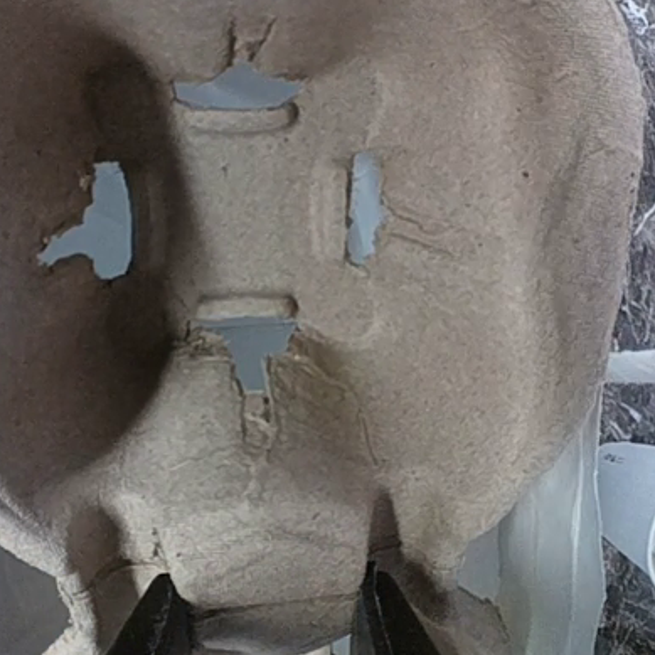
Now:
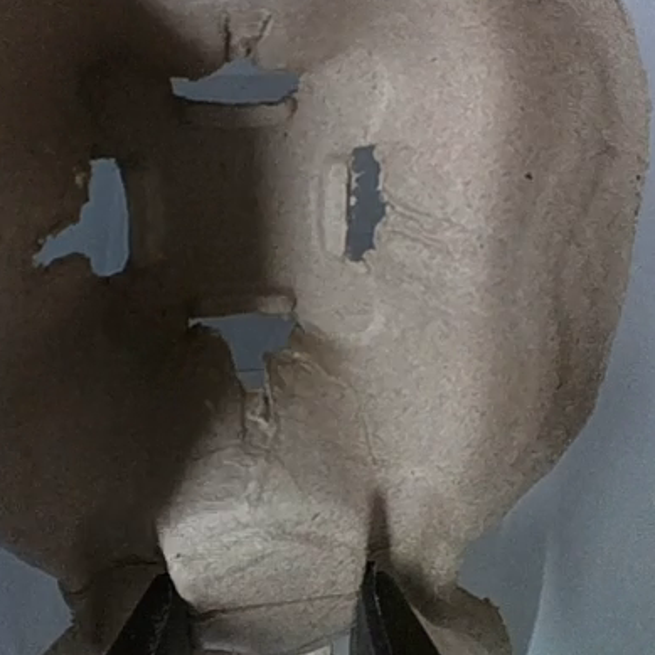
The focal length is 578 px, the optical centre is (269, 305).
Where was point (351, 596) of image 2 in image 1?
moved
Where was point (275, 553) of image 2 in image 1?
moved
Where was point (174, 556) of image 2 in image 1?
moved
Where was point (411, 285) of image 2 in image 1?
moved
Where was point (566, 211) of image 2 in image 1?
moved
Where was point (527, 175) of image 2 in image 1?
moved
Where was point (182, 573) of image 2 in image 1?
moved
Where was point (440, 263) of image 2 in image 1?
moved
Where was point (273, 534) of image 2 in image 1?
moved
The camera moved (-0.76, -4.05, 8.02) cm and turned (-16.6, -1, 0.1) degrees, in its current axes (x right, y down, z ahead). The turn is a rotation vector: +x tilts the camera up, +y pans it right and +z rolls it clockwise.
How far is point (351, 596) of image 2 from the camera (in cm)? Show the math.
In image 1: it moved, so can't triangulate
Depth by eye ≈ 8.6 cm
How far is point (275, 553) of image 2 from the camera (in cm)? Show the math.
In image 1: it moved, so can't triangulate
Depth by eye ≈ 8.2 cm
